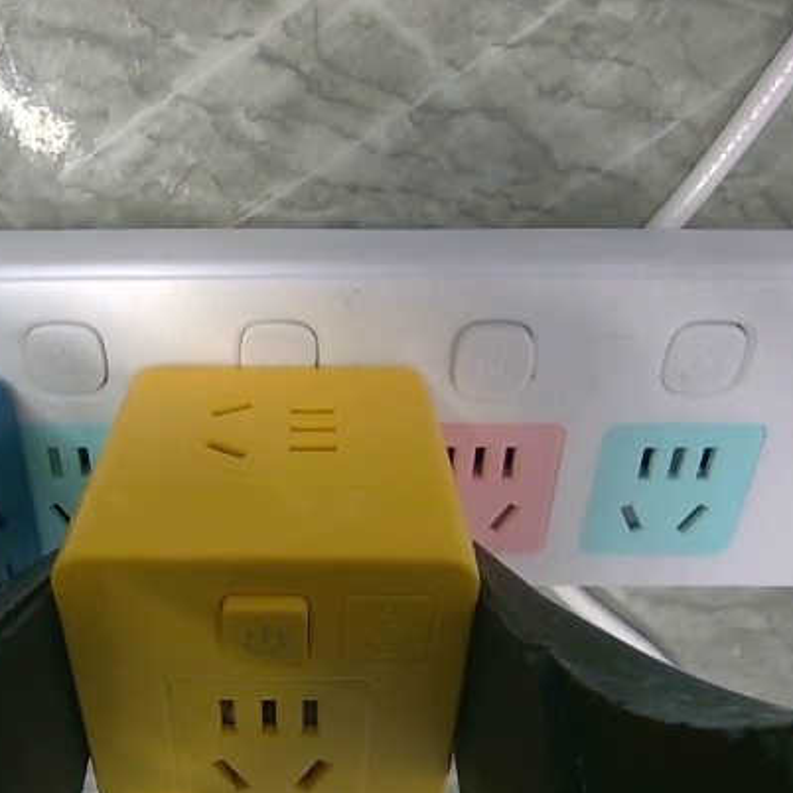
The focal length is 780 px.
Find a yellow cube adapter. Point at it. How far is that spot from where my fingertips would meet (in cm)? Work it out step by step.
Where the fingertips would meet: at (272, 545), depth ≈ 14.9 cm
Yellow cube adapter: at (267, 576), depth ≈ 10.6 cm
Ahead = object depth - fingertip depth = 10.6 - 14.9 = -4.3 cm
Right of the fingertips ≈ 0.1 cm
Down from the fingertips ≈ -0.1 cm
Distance = sqrt(ahead^2 + right^2 + down^2) = sqrt((-4.3)^2 + 0.1^2 + (-0.1)^2) = 4.3 cm
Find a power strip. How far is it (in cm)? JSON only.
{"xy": [717, 383], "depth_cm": 15.4}
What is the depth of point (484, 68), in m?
0.156
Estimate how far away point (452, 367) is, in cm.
15.2
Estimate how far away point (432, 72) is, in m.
0.156
